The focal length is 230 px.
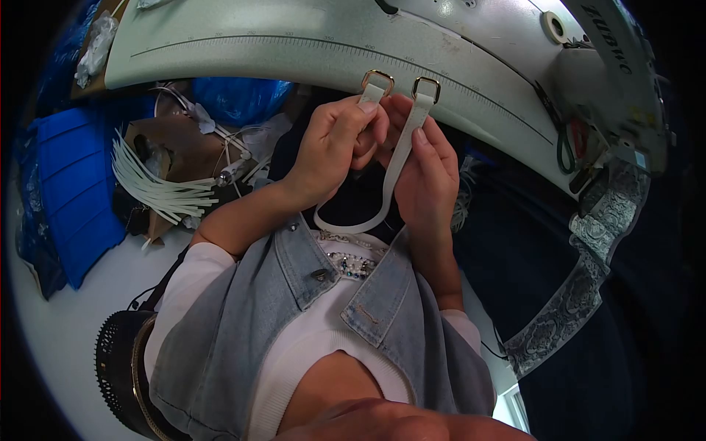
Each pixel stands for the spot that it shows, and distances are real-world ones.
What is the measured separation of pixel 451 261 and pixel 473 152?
2.084ft

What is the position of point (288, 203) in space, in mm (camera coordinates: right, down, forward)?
(-62, -17, 210)

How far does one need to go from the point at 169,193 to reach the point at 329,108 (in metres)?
0.79

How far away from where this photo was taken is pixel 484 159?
765 mm

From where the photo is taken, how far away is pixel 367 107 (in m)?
0.16

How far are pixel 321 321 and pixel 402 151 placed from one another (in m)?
0.18

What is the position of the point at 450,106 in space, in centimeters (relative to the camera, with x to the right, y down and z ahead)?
(12.6, -14.8, 24.6)

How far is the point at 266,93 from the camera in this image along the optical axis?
71.7cm

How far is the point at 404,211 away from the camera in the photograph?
9.49 inches

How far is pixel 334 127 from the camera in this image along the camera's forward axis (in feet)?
0.53

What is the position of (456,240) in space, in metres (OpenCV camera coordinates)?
(0.529, 0.102, 1.074)

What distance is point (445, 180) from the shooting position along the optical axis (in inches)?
7.50

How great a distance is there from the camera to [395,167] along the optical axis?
0.23 metres

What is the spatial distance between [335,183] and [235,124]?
91.0 cm

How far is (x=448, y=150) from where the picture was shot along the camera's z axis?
7.72 inches

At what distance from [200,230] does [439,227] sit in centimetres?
31.4

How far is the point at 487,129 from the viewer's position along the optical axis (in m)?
0.26

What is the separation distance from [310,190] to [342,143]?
51 mm
